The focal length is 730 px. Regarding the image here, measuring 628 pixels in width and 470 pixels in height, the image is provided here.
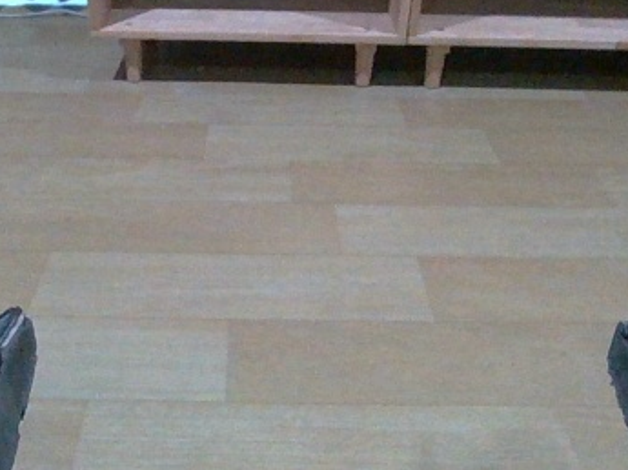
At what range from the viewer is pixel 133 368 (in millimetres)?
789

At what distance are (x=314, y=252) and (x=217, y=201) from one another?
7.09 inches

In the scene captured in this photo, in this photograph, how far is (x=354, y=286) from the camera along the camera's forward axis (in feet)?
3.04

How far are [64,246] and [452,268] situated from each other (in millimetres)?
513

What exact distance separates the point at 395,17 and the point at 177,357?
905 millimetres

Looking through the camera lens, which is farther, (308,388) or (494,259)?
(494,259)

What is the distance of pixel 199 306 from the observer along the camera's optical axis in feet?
2.87

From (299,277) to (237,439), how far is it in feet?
0.85

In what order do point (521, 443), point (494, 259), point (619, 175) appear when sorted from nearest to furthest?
point (521, 443) < point (494, 259) < point (619, 175)

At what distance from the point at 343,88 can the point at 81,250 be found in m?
0.68

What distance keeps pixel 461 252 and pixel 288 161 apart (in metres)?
0.33

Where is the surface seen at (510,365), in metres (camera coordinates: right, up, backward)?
(0.216, -0.143, -0.834)

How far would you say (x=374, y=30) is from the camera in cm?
144.1

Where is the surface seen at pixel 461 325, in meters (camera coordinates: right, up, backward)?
(0.172, -0.105, -0.881)

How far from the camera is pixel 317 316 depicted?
87.7cm

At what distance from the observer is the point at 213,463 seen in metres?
0.70

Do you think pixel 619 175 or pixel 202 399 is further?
pixel 619 175

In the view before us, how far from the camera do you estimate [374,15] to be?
1.51 metres

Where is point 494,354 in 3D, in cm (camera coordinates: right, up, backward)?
(20.1, -13.3, -84.5)

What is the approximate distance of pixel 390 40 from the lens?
142.3 cm

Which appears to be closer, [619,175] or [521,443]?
[521,443]

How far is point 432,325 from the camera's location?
87.7 cm

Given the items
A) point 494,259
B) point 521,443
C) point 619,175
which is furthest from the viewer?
point 619,175
